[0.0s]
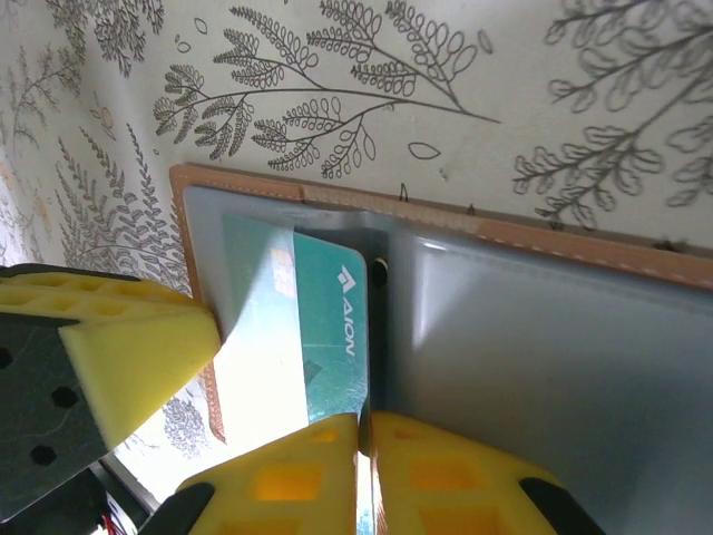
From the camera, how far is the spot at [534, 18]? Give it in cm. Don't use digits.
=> six centimetres
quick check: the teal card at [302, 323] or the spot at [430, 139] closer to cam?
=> the spot at [430, 139]
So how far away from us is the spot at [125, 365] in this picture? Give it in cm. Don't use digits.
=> eleven centimetres
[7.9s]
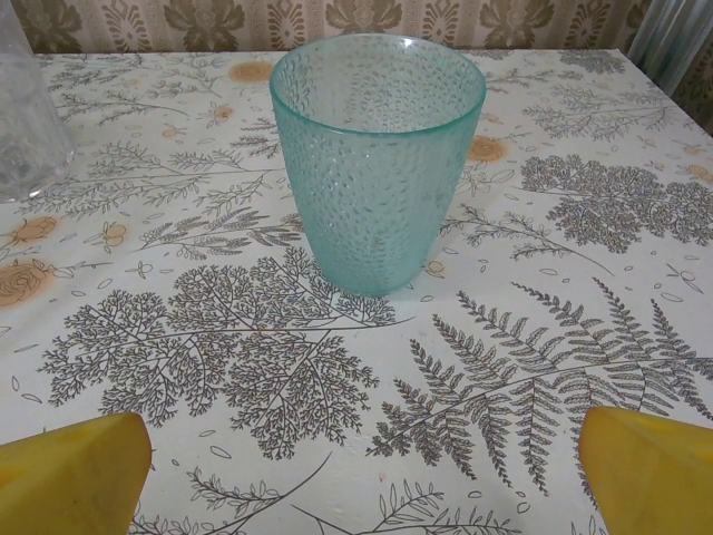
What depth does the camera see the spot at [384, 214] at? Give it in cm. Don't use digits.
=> sixteen centimetres
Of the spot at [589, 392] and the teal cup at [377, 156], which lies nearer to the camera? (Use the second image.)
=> the teal cup at [377, 156]
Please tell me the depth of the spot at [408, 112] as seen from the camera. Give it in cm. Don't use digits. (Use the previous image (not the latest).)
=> eight centimetres
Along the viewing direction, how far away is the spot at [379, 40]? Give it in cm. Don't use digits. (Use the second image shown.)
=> eighteen centimetres
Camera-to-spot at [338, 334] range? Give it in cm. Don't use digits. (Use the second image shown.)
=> twenty centimetres
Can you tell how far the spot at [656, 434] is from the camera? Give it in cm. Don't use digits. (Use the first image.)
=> six centimetres
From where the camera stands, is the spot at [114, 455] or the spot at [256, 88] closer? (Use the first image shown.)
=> the spot at [256, 88]
